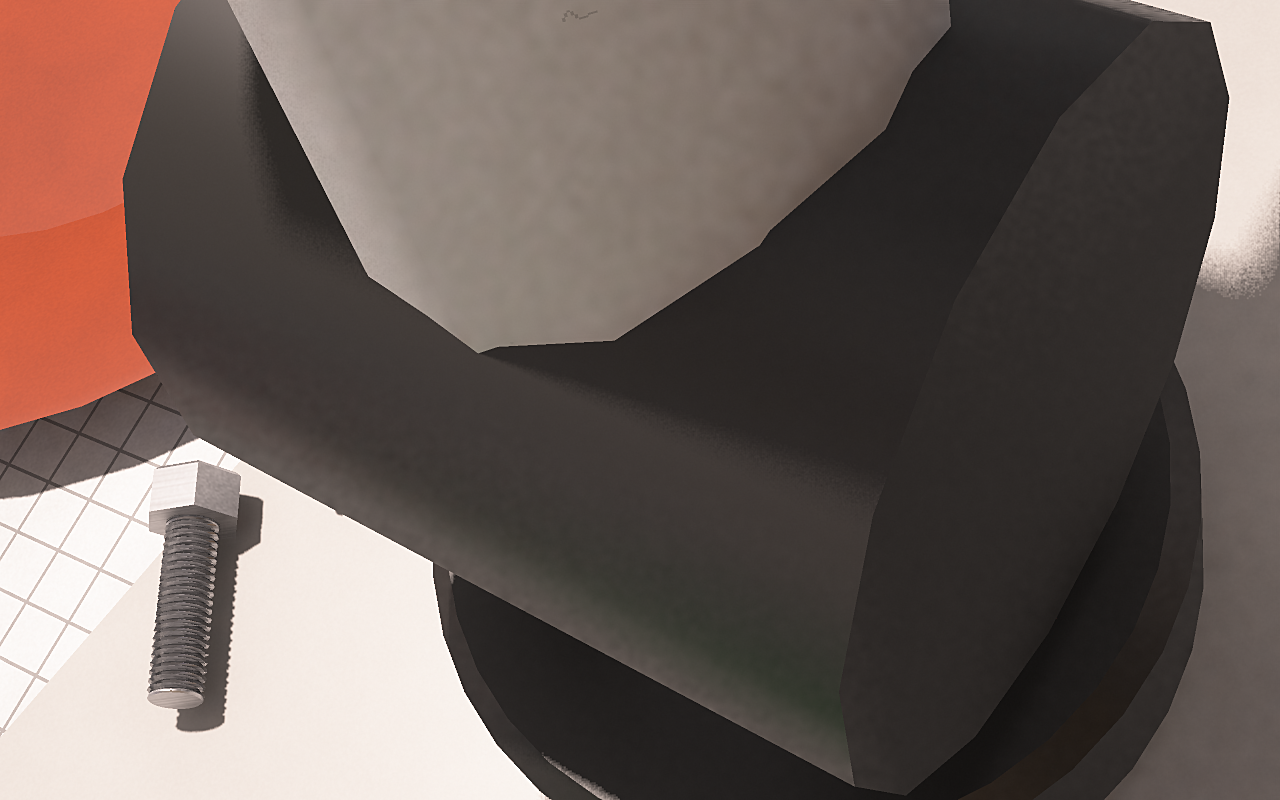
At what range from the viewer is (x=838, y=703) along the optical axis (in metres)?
0.167

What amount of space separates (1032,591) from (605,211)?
0.282 ft

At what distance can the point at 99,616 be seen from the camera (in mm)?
332

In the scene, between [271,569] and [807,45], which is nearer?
[807,45]

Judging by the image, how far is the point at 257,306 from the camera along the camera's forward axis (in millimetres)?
194

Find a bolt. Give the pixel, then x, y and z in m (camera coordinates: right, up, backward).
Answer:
(187,573), at (-0.081, -0.031, -0.316)

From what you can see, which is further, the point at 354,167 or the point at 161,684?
the point at 161,684

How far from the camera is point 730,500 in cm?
16.4

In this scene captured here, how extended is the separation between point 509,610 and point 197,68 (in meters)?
0.104

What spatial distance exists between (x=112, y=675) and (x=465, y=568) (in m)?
0.148

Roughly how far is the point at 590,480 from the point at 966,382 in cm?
3.8

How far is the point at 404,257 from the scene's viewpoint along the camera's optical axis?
0.557 ft

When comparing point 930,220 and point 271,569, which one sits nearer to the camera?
point 930,220

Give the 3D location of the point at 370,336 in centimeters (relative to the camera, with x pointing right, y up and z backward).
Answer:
(-2.8, 0.7, -18.4)

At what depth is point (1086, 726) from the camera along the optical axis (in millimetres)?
237

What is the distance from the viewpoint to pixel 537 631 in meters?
0.264

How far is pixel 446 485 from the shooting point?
0.186 metres

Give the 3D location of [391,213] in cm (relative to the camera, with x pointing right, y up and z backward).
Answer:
(-2.3, 1.7, -16.3)
